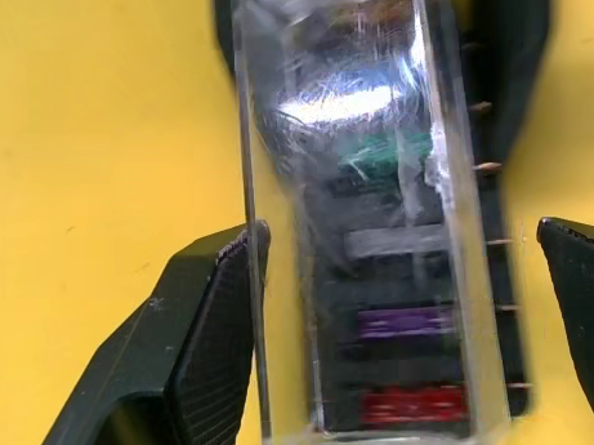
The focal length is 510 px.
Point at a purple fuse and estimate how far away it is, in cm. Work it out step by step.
Position in the image: (423, 320)
Edges: (358, 325), (452, 320)
Span in the image = sqrt((452 - 358)^2 + (325 - 320)^2) = 94 px
Physical span: about 1.6 cm
Distance = focal length * physical span / span in the image = 510 * 1.6 / 94 = 8.7 cm
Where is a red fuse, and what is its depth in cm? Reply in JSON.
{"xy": [433, 404], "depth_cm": 8.5}
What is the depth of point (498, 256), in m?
0.111
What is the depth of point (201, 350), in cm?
6.6
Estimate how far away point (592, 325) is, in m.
0.083
